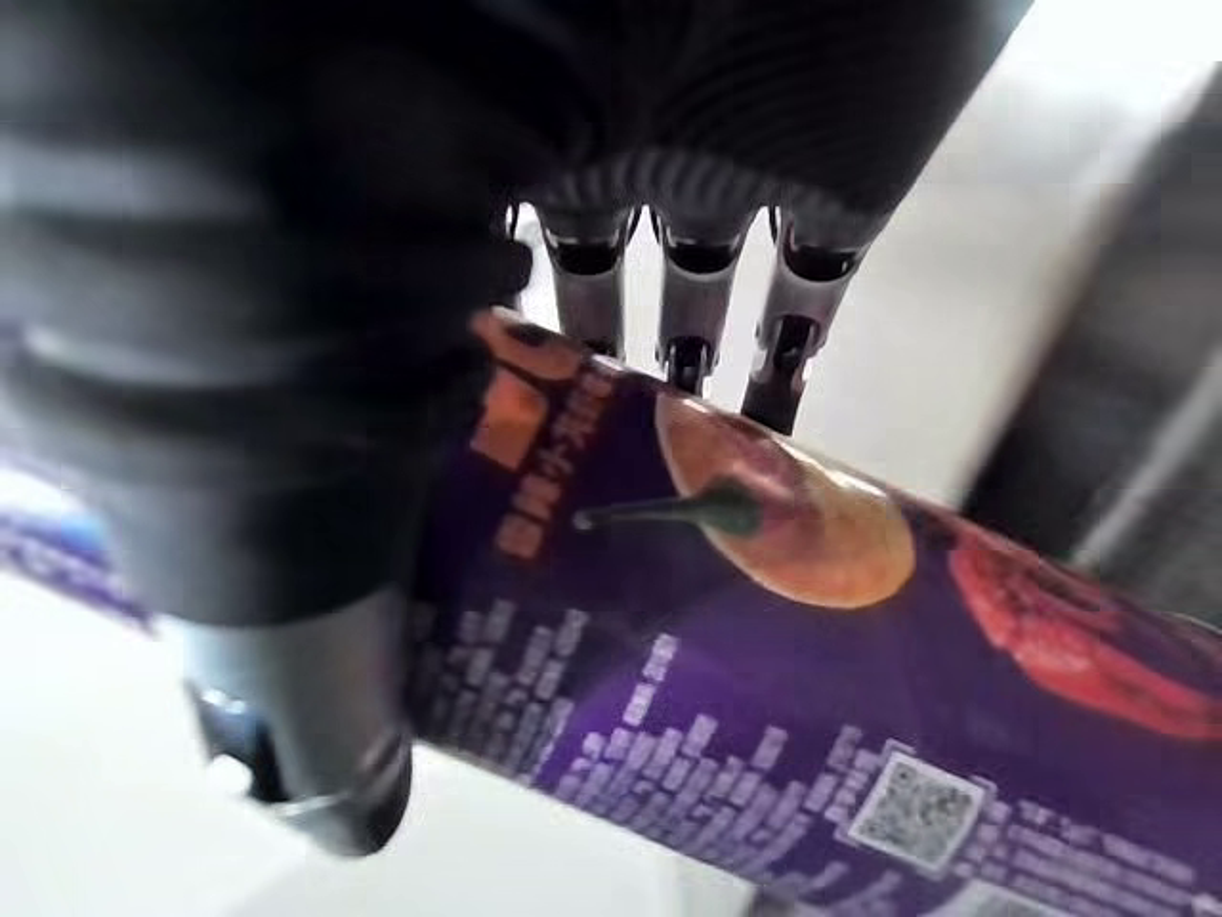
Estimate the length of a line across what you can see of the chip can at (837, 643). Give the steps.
Physical span ~ 6.8 cm
Endpoints: (737, 872), (903, 496)
Apparent span = sqrt((903 - 737)**2 + (872 - 496)**2) = 411 px
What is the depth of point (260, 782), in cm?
7.1
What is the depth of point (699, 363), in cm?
15.3
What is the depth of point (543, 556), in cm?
8.2
